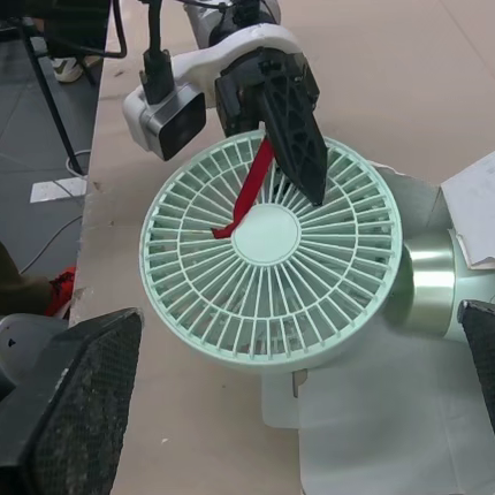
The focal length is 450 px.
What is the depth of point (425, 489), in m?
0.228
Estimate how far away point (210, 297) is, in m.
0.225
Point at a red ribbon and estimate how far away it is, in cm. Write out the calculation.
Location: (256, 177)
Edge pixels: (220, 238), (272, 147)
Apparent size = sqrt((272 - 220)^2 + (238 - 147)^2) = 105 px
True size: about 5.5 cm
Depth = focal length * true size / apparent size = 450 * 5.5 / 105 = 23.6 cm
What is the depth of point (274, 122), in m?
0.226
